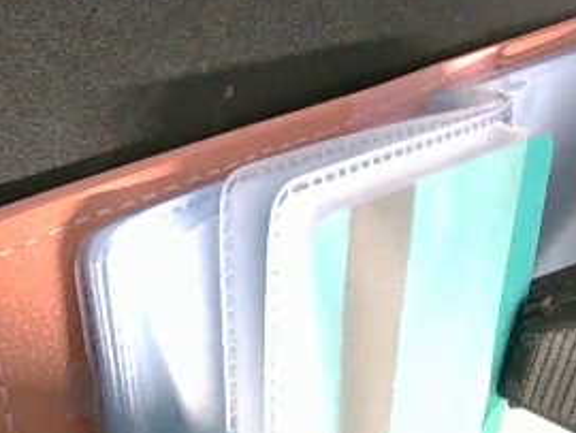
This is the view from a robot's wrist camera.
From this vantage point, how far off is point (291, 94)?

10.7 cm

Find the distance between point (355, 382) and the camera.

11.1 cm

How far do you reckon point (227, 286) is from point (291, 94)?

2.9 cm

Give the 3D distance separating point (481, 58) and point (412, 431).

5.9 cm

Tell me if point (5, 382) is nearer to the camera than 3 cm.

no

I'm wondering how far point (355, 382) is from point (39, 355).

4.6 cm

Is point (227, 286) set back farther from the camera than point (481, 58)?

no

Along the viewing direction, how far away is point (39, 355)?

8.0 cm

